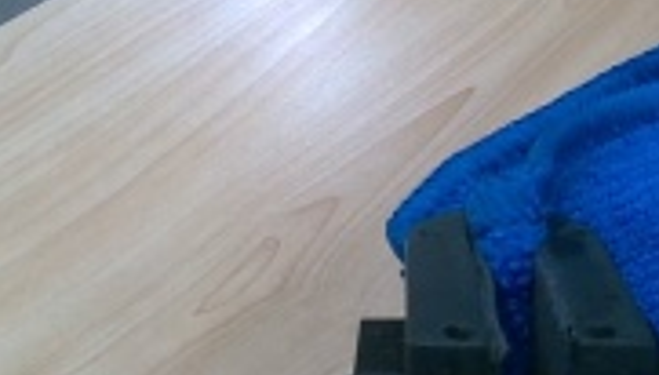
**Range to the spot at (526,60)? No need to be exact. Say it as you would aloud.**
three hundred nine millimetres

**Range to the spot at (460,369)? No need to be exact. Say it as you would aloud.**
seventy-three millimetres

**Range to the spot at (449,111)? No need to be exact. Say it as you would aloud.**
two hundred ninety-seven millimetres

**Range to the spot at (209,216)? No need to be exact. Say it as you would aloud.**
two hundred seventy-nine millimetres

**Range to the spot at (438,154)? No need to be exact. Say it as you would aloud.**
two hundred eighty-three millimetres

**Range to the spot at (278,314)? No need to be exact. Say it as you would aloud.**
two hundred forty-nine millimetres

**Could you estimate how far the spot at (187,74) is from the camera? No need to be exact. Say it as you would aloud.**
three hundred thirty-two millimetres

